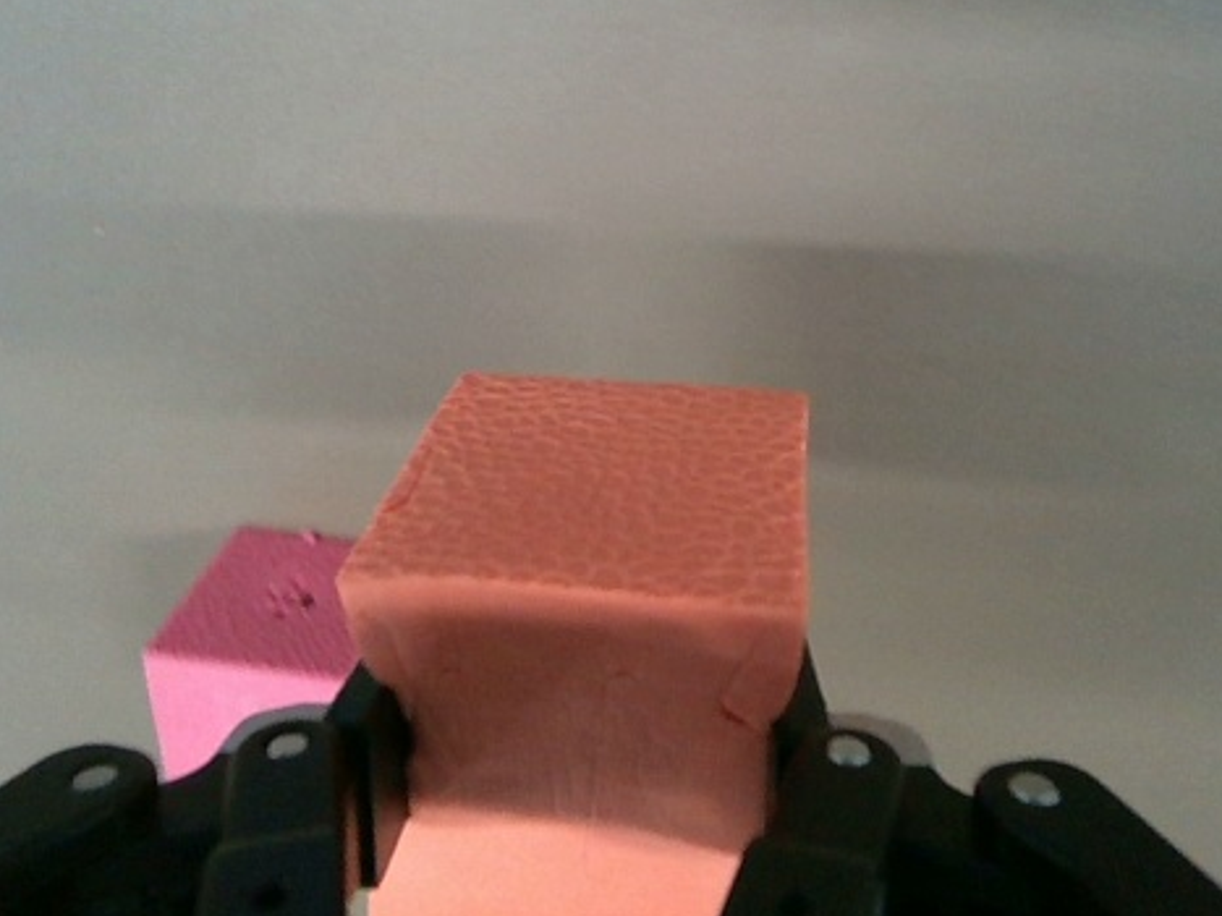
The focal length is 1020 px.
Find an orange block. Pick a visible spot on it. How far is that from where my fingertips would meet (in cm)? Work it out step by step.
Where the fingertips would meet: pixel (593, 698), depth ~ 16.4 cm
Orange block: pixel (576, 577), depth ~ 12.2 cm
Forward = object depth - fingertip depth = 12.2 - 16.4 = -4.2 cm
Right of the fingertips ~ 0.1 cm
Down from the fingertips ~ -3.1 cm
Total distance = sqrt(forward**2 + right**2 + down**2) = sqrt((-4.2)**2 + 0.1**2 + (-3.1)**2) = 5.2 cm
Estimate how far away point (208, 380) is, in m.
0.309
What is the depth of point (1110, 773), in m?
0.340
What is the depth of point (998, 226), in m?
0.266
